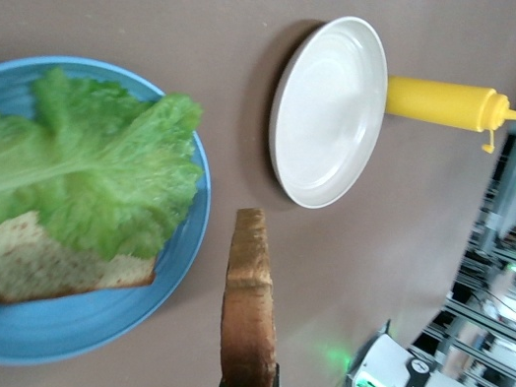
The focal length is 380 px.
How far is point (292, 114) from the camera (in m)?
0.385
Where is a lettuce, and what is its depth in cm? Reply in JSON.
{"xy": [104, 169], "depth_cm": 23.2}
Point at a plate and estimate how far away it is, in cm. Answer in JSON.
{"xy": [38, 332], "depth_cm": 26.4}
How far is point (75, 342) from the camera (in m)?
0.282
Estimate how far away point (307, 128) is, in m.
0.411
